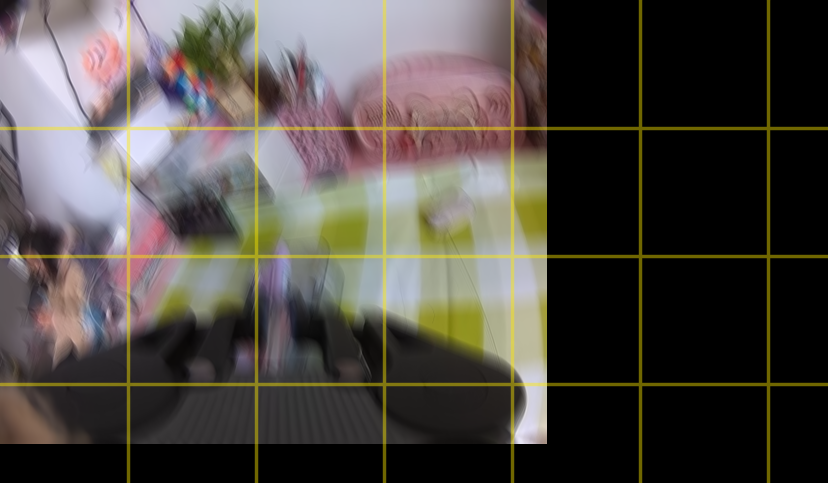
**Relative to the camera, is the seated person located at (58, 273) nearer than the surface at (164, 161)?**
No

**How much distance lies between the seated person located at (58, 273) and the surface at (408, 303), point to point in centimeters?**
122.8 centimeters

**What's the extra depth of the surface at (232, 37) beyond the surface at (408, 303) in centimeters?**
6.5 centimeters

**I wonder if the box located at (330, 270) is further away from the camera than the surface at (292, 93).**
No

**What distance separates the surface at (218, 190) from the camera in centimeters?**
31.4 centimeters

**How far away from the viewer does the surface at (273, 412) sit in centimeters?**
4.3 centimeters

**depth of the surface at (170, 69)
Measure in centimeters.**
28.8 centimeters

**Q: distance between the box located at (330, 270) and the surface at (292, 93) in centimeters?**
23.1 centimeters

